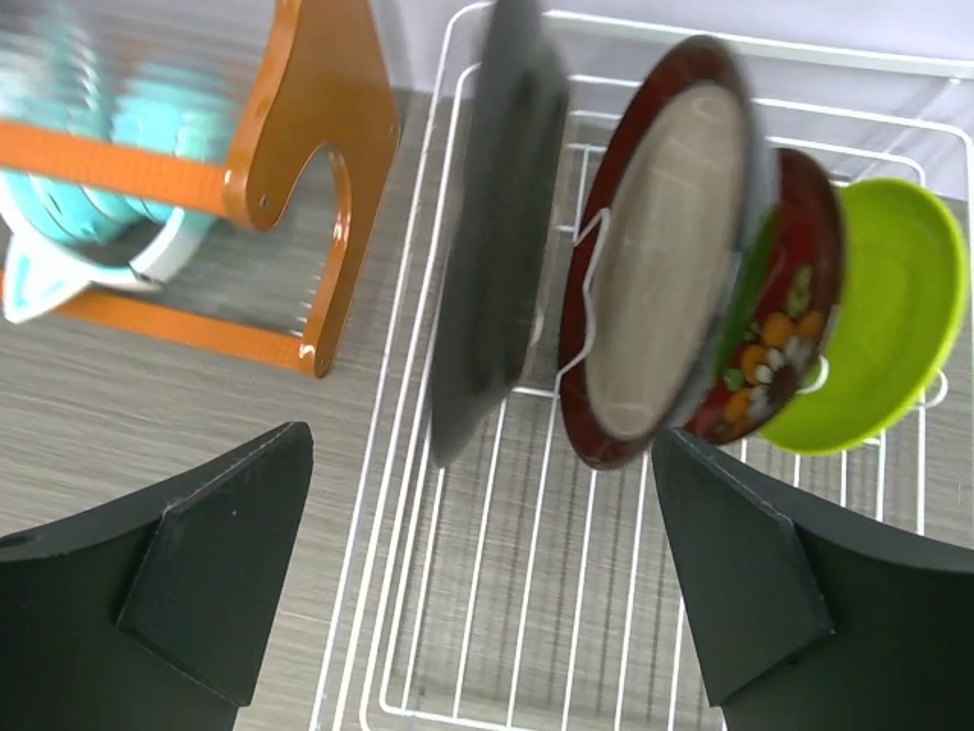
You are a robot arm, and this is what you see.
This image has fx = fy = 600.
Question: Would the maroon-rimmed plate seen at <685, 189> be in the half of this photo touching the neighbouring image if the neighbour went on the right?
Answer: yes

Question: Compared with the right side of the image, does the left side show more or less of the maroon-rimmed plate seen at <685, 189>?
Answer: less

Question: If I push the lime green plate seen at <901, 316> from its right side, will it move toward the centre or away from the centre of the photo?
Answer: toward the centre

